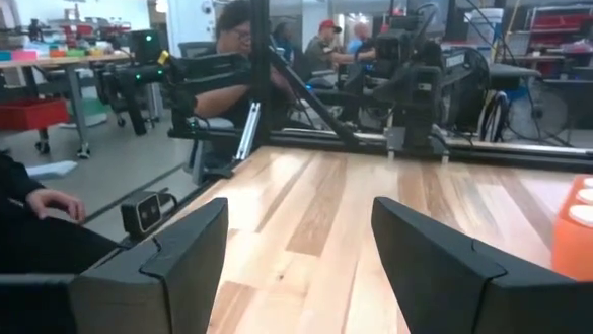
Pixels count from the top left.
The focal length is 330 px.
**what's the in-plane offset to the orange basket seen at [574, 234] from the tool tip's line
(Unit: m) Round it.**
Right: 0.31 meters, then down: 0.15 meters

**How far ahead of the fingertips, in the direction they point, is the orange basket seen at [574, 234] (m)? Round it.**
0.20 meters

